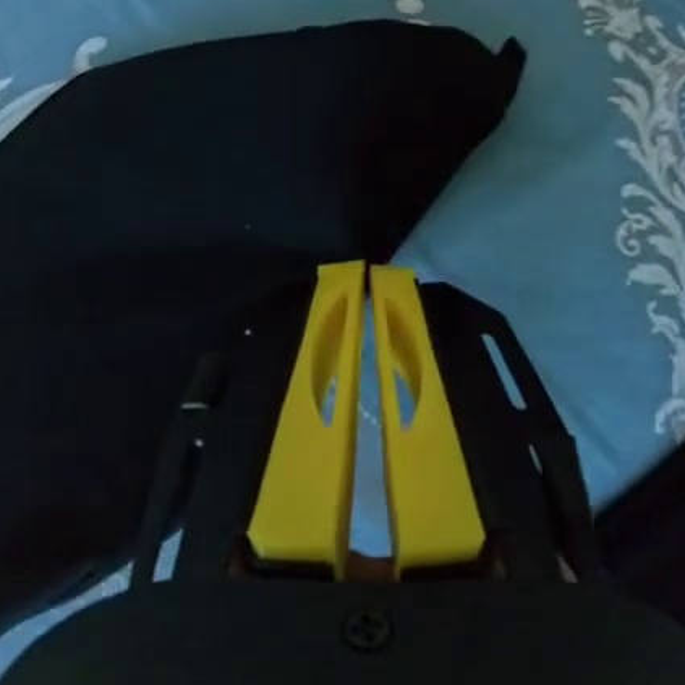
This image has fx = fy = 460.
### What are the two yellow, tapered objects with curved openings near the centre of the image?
Gripper fingers

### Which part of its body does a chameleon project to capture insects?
Its tongue

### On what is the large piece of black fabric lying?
The black fabric is lying on a blue cloth with a white pattern.

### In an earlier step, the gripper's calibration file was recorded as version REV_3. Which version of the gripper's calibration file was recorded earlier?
The recorded version of the calibration file was REV_3.

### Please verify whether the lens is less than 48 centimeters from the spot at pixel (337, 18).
Yep.

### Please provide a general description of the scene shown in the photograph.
A gripper with two yellow fingers and a black body extends into the view from the bottom. Beyond it, a large piece of black fabric lies on blue cloth decorated with white, leafy scrollwork. The lighting is dim.

